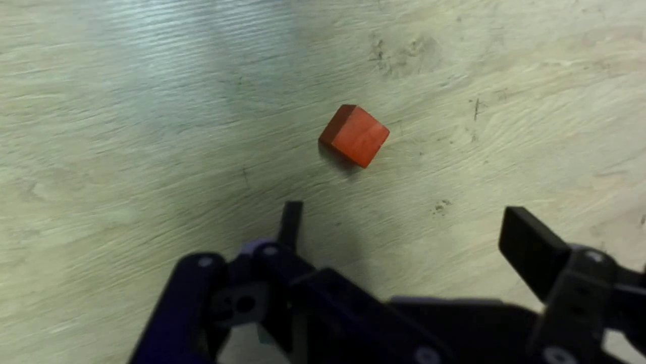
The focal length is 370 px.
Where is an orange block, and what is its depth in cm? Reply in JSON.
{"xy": [355, 134], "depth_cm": 32.1}
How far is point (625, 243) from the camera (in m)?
0.494
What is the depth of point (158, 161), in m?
0.312
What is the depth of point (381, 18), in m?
0.345
